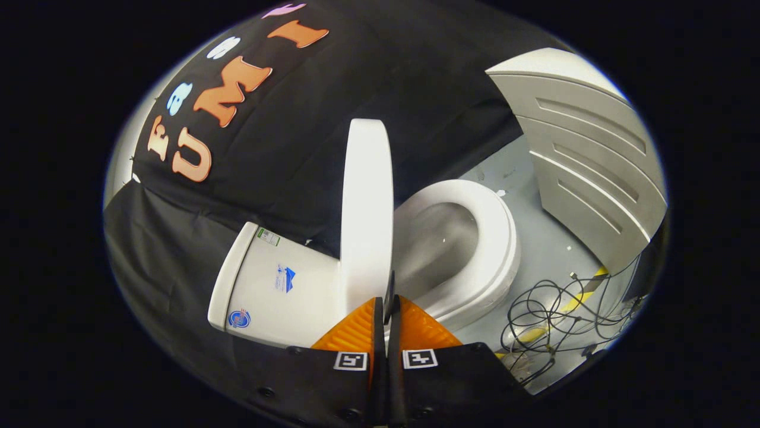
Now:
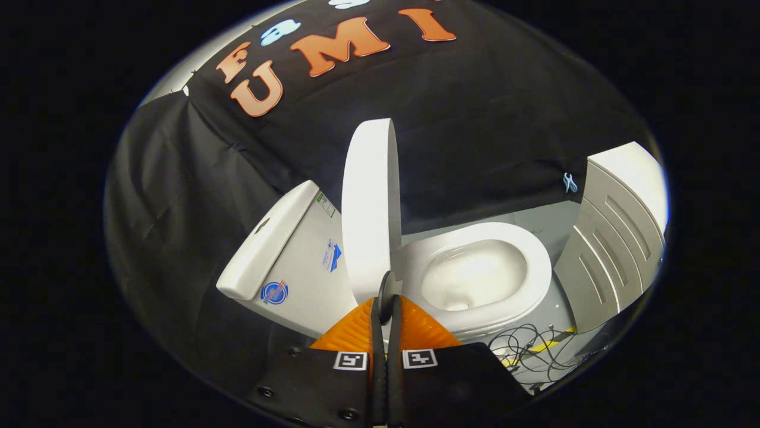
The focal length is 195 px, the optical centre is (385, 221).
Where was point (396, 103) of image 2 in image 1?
[306, 115]
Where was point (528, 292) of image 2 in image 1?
[489, 251]
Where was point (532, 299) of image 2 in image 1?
[499, 258]
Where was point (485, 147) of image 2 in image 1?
[411, 116]
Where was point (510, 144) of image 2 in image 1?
[435, 102]
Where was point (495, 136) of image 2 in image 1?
[414, 101]
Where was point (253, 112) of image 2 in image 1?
[198, 177]
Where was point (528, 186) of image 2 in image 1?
[481, 136]
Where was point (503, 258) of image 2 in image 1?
[457, 219]
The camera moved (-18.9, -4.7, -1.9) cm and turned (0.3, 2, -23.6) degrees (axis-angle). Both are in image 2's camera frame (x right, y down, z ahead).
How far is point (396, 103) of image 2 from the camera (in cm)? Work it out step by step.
In image 1: (306, 115)
Lens distortion: too large to triangulate
Estimated depth ≈ 71.1 cm
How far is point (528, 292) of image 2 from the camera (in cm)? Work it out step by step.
In image 1: (489, 251)
Lens distortion: too large to triangulate
Estimated depth ≈ 30.9 cm
